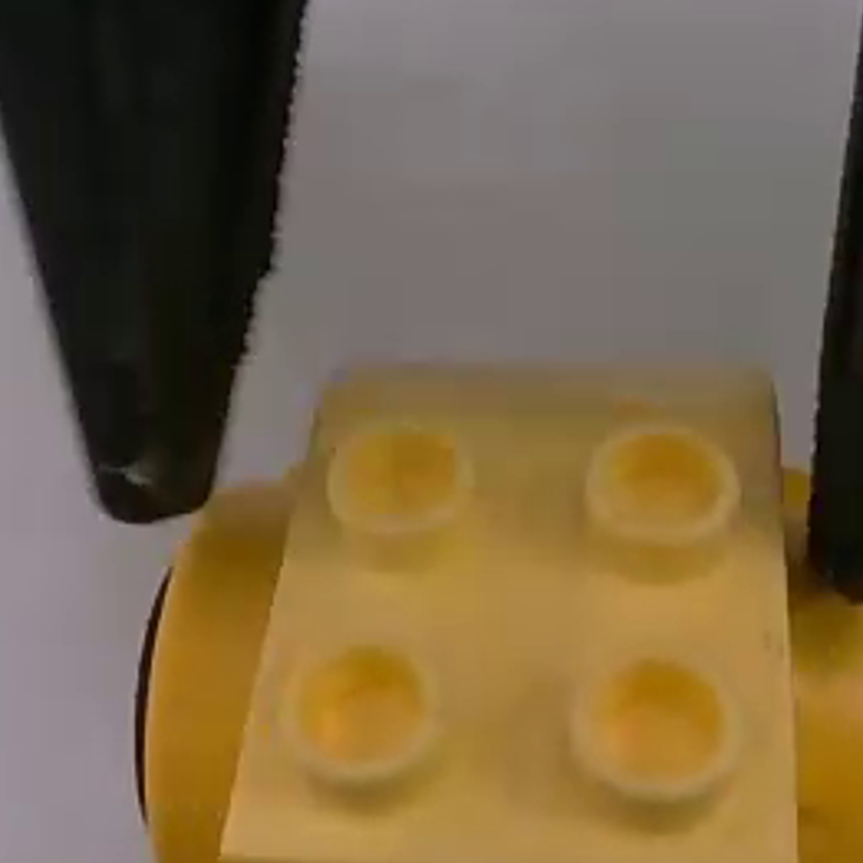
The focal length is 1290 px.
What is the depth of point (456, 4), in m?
0.191
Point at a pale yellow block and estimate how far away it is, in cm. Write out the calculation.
Position in the image: (505, 587)
Edge pixels: (255, 680), (788, 680)
Apparent span = 788 - 255 = 533 px
True span ≈ 3.2 cm
Distance = focal length × true span / apparent span = 1290 × 3.2 / 533 = 7.7 cm
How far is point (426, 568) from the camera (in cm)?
8.2
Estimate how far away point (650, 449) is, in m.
0.084
